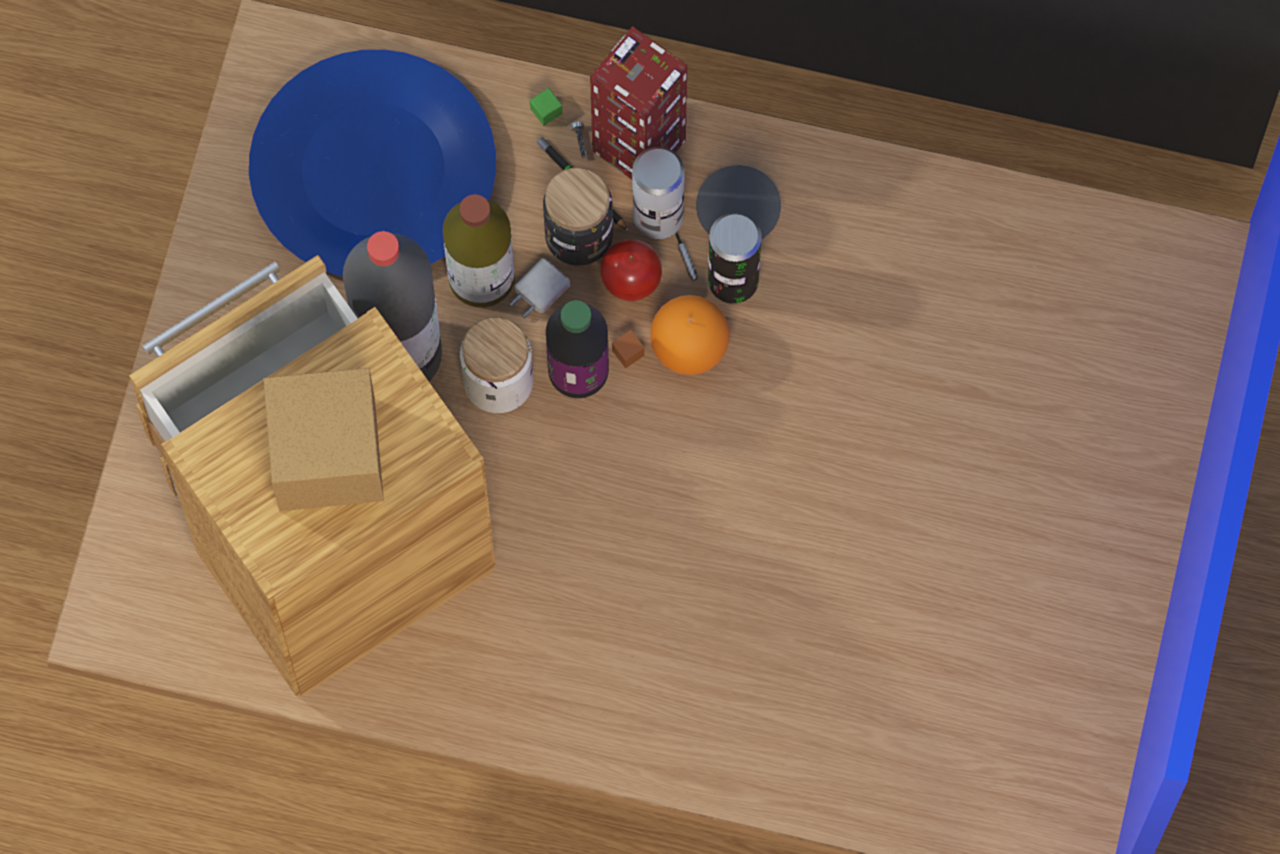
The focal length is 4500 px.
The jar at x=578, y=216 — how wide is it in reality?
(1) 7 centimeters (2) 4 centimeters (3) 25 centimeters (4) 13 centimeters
(1)
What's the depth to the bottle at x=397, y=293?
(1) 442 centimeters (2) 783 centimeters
(1)
